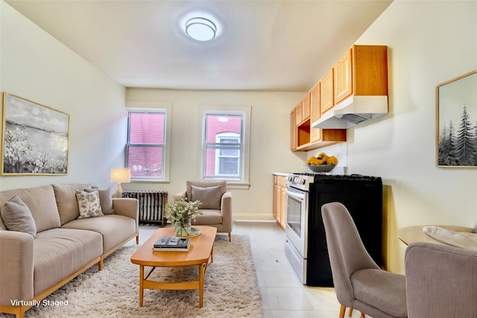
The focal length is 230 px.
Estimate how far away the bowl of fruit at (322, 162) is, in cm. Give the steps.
Edge pixels: (306, 162), (338, 162)
Physical size ≈ 41.2 cm
Size in pixels = 338 − 306 = 32 px
Depth = focal length × physical size / size in pixels = 230 × 41.2 / 32 = 296.1 cm
